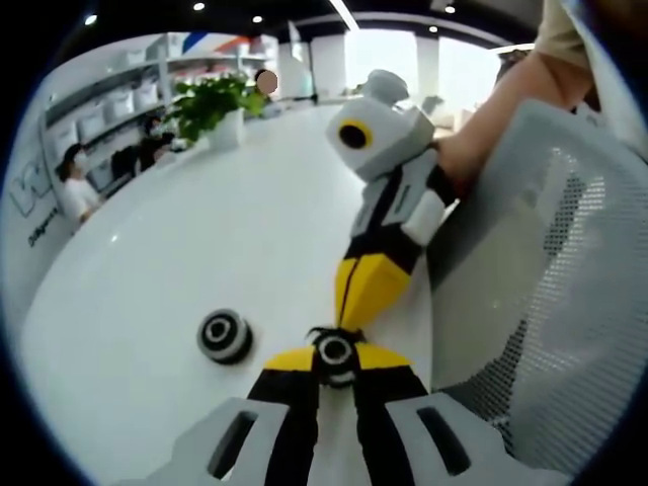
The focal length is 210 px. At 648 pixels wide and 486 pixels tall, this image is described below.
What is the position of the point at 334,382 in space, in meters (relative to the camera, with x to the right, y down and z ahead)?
(0.002, 0.082, 0.113)

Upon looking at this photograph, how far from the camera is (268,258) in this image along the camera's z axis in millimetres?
214

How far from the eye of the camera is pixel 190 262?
21.7 cm

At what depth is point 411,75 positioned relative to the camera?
127.13 inches

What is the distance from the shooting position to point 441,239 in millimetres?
204

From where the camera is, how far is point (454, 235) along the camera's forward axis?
0.623 feet

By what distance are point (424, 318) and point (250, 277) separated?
160 millimetres

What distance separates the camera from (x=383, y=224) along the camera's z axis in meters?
0.13

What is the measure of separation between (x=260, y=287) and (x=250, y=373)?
0.264ft

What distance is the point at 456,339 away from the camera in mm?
152

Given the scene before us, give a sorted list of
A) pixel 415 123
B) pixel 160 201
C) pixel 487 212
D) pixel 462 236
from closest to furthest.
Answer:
pixel 415 123 → pixel 487 212 → pixel 462 236 → pixel 160 201

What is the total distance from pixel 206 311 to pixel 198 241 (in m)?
0.12

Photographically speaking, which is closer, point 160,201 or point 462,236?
point 462,236

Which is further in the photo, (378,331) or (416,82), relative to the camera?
(416,82)

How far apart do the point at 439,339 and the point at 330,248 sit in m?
0.14

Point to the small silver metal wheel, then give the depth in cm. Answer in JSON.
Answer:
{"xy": [333, 349], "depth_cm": 12.7}

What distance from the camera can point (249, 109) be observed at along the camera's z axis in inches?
23.54

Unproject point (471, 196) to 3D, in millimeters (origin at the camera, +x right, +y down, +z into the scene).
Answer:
(132, -49, 167)
